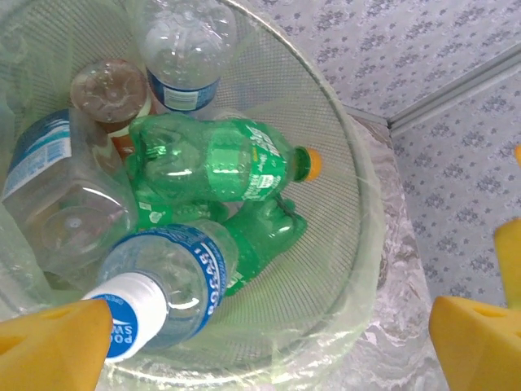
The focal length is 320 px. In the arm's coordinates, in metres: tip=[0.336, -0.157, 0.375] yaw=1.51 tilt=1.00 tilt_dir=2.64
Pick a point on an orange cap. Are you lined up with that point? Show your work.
Orange cap: at (315, 159)
Spot straight below the gripper: (175, 324)
Gap right in the picture ~ 0.116 m
Gap up in the picture ~ 0.140 m
Picture right, in the arm's axes = (cos(yaw), sin(yaw)) = (cos(1.51), sin(1.51)) = (0.061, 0.998)
Picture up, in the arm's axes = (-sin(yaw), cos(yaw)) = (-0.998, 0.061)
Move = gap right * picture right + gap up * picture up = 0.116 * (0.061, 0.998) + 0.140 * (-0.998, 0.061) = (-0.133, 0.124) m
New position = tip + move = (0.336, -0.157) + (-0.133, 0.124) = (0.203, -0.033) m
Length of the move = sqrt((-0.133)**2 + 0.124**2) = 0.182 m
Lined up (within 0.02 m)? 0.182 >= 0.02, so no
